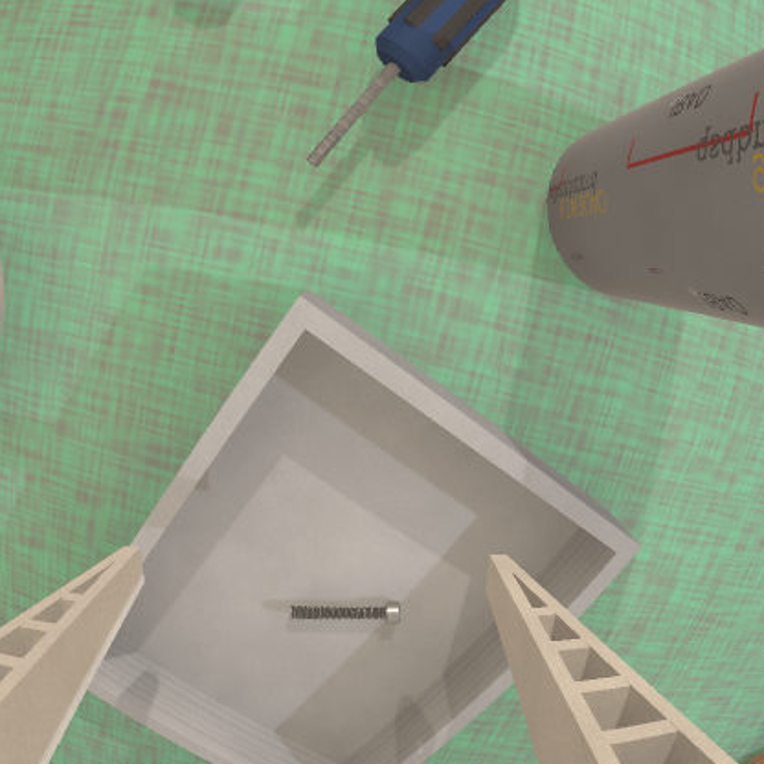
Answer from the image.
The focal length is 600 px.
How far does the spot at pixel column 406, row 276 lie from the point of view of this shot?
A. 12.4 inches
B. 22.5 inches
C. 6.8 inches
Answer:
C. 6.8 inches
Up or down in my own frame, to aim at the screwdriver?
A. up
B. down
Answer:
A. up
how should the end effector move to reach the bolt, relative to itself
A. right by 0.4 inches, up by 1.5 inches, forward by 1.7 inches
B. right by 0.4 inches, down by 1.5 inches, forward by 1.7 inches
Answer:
B. right by 0.4 inches, down by 1.5 inches, forward by 1.7 inches
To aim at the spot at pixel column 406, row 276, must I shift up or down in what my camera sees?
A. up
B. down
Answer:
A. up
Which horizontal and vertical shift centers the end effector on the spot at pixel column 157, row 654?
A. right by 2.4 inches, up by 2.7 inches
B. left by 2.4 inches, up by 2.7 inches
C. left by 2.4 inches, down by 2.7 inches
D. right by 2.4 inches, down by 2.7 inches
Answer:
C. left by 2.4 inches, down by 2.7 inches
